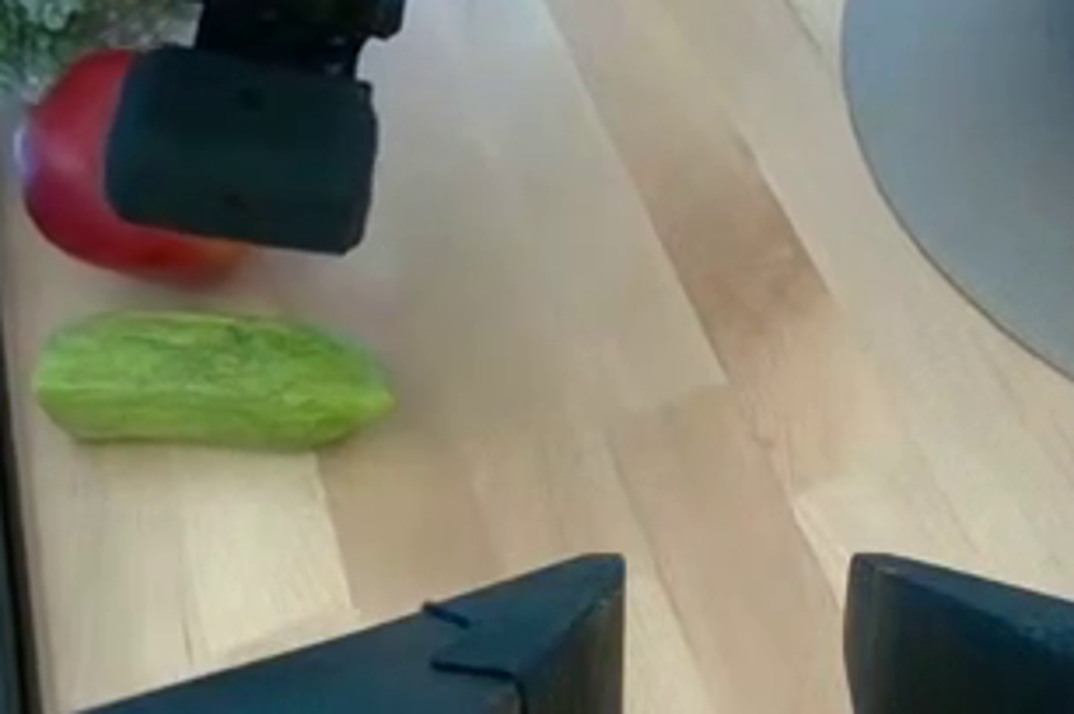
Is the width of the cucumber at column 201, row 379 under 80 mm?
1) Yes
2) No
1
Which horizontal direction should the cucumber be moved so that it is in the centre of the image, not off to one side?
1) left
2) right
2
